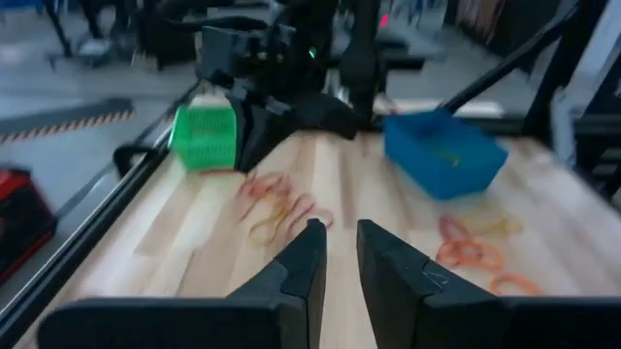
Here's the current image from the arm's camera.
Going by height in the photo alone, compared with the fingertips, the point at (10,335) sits lower.
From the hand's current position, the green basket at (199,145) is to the left.
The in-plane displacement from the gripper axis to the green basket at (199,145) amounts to 19.5 centimetres left and 7.0 centimetres down.
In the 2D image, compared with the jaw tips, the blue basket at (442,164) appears higher.
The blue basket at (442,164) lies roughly 37.4 centimetres from the fingertips.
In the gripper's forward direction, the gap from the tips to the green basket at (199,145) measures 39.6 centimetres.
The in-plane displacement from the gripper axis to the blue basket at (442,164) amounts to 17.0 centimetres right and 7.7 centimetres down.
